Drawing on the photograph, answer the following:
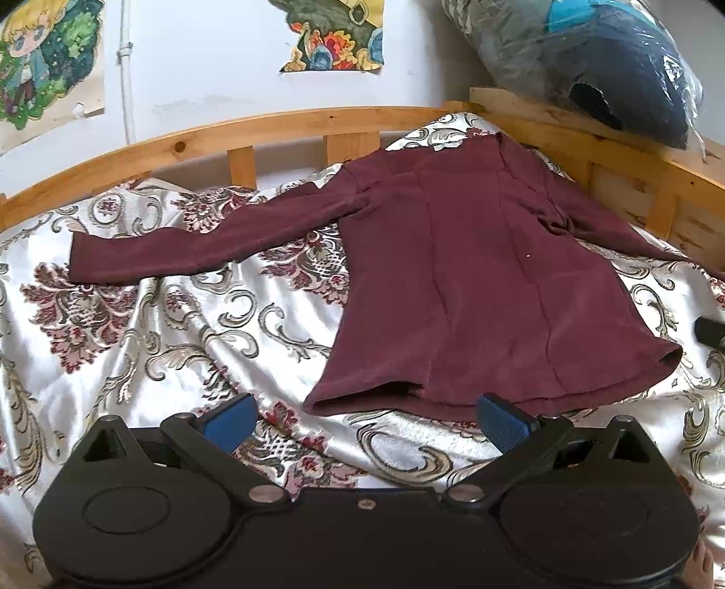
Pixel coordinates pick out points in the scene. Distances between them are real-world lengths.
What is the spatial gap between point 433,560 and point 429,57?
0.891 metres

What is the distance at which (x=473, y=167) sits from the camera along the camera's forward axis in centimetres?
53.1

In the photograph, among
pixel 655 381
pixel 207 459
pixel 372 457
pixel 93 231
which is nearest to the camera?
pixel 207 459

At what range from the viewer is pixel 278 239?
43.6 cm

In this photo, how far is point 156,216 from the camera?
449 mm

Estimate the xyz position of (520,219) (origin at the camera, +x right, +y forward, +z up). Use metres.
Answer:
(0.233, 0.462, 0.113)

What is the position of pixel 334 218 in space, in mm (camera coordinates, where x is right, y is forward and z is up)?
(-38, 459, 103)

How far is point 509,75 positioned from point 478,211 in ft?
1.148

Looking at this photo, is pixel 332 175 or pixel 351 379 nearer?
pixel 351 379

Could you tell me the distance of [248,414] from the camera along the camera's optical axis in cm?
12.5

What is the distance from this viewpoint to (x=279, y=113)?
546mm

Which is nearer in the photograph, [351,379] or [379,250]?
[351,379]

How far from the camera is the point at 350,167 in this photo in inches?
22.50

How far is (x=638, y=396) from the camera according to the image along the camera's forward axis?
0.241 meters

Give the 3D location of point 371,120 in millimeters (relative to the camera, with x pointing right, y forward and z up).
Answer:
(16, 623, 348)

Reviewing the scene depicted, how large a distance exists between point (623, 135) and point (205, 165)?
73.8 cm

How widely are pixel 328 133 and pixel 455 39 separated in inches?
18.07

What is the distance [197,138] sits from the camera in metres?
0.490

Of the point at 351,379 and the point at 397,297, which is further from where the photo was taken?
the point at 397,297

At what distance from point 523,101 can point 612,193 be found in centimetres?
27.6

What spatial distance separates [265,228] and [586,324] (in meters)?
0.413

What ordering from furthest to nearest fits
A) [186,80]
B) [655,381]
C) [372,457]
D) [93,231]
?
[186,80], [93,231], [655,381], [372,457]

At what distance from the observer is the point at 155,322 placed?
33.4 centimetres
